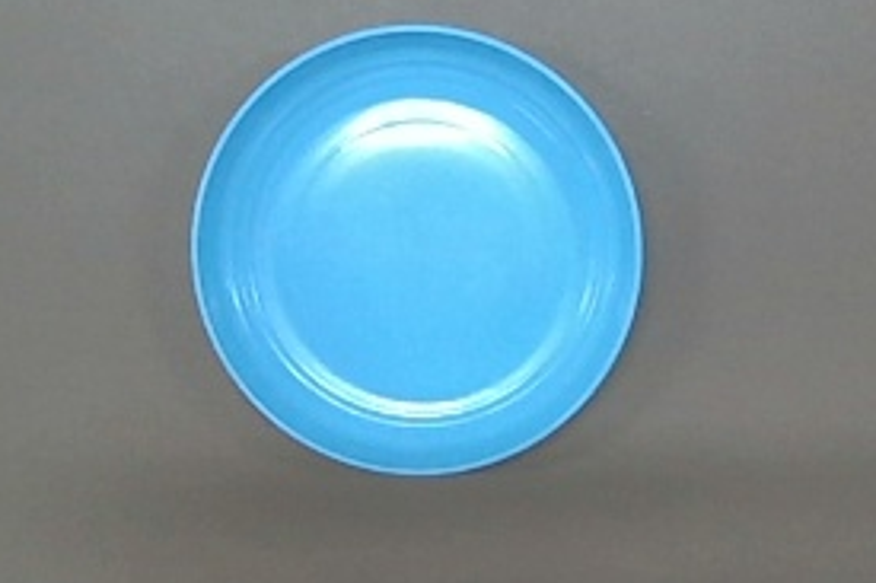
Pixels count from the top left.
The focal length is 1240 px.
**Question:** Does the width of the blue plate exceed 10 cm?
**Answer:** yep

